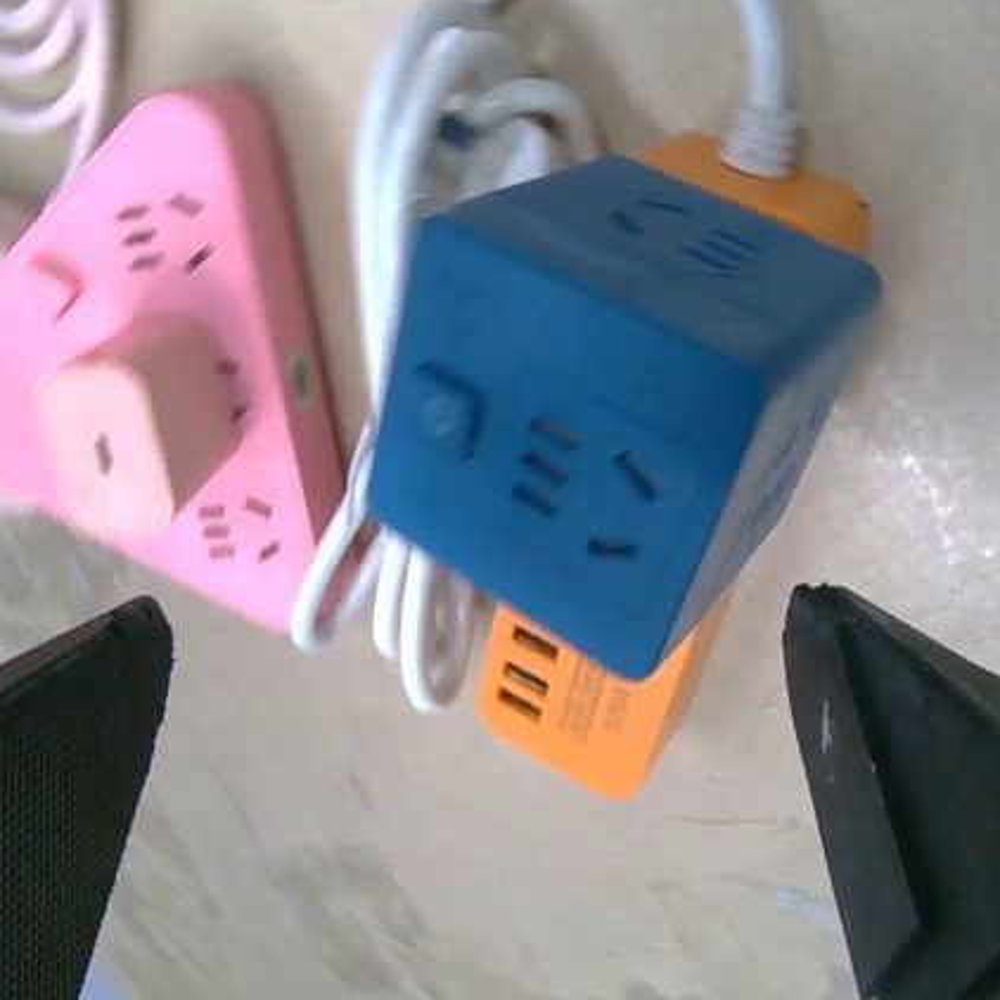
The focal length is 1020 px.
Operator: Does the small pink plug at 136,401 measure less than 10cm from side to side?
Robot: Yes
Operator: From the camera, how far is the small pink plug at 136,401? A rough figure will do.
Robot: 22cm
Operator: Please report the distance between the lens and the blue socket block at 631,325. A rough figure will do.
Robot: 14cm
